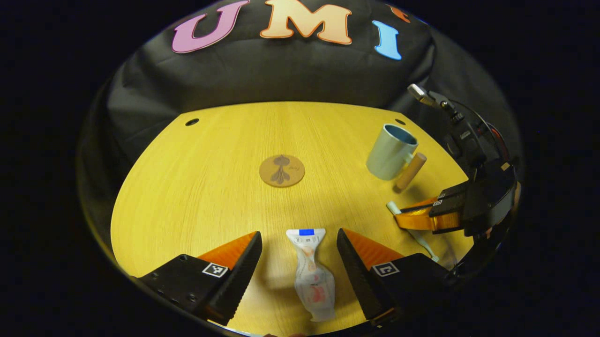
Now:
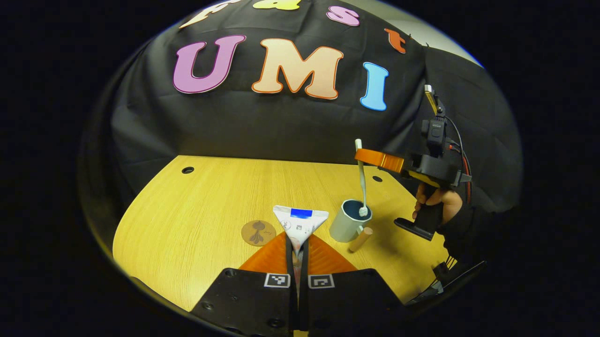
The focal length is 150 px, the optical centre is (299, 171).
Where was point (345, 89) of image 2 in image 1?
[357, 38]
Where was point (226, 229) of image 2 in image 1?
[239, 169]
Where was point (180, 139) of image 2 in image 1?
[182, 97]
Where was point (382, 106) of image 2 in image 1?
[398, 56]
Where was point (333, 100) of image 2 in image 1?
[347, 45]
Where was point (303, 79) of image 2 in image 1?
[314, 27]
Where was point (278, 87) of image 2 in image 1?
[288, 33]
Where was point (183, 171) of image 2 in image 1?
[186, 124]
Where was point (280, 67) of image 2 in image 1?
[289, 17]
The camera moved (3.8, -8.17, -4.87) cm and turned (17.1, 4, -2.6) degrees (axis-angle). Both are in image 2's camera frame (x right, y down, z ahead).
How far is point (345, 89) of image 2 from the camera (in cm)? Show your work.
In image 1: (357, 38)
Lens distortion: too large to triangulate
Depth by eye ≈ 54.3 cm
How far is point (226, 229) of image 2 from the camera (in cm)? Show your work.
In image 1: (239, 169)
Lens distortion: too large to triangulate
Depth by eye ≈ 27.3 cm
